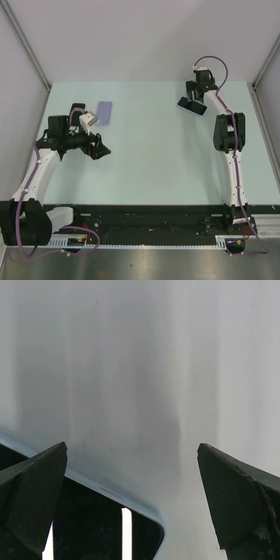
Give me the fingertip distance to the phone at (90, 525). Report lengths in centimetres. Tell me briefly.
Distance from the fingertips to the phone at (90, 525): 6.3 cm.
